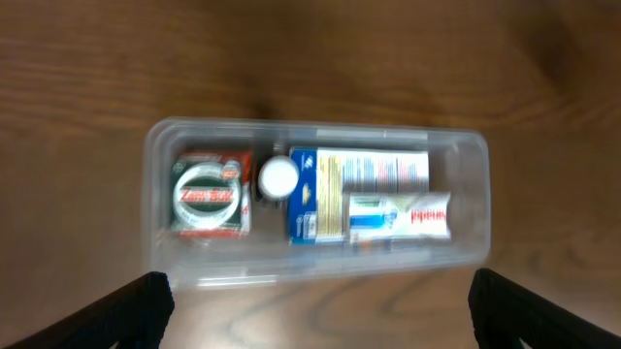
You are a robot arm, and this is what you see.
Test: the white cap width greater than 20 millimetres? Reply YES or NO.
YES
